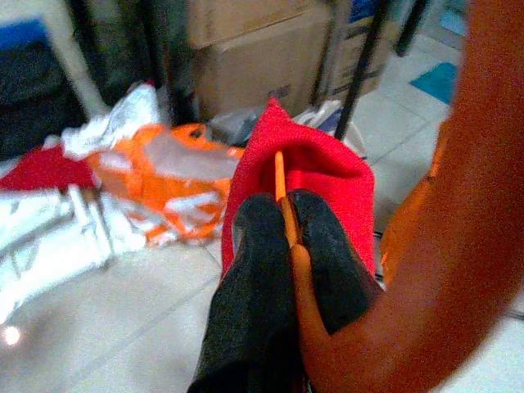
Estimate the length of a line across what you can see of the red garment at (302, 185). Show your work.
Physical span: about 5.6 cm
Endpoints: (230, 187), (372, 185)
Span in the image = sqrt((372 - 230)^2 + (187 - 185)^2) = 142 px
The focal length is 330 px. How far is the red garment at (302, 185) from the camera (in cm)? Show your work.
Distance from the camera = focal length * physical span / span in the image = 330 * 5.6 / 142 = 13.0 cm
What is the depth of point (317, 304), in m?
0.06
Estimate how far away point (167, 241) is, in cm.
88.3
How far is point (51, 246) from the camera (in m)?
0.86
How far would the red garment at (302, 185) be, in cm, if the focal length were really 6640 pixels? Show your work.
Distance from the camera = focal length * physical span / span in the image = 6640 * 5.6 / 142 = 261.9 cm
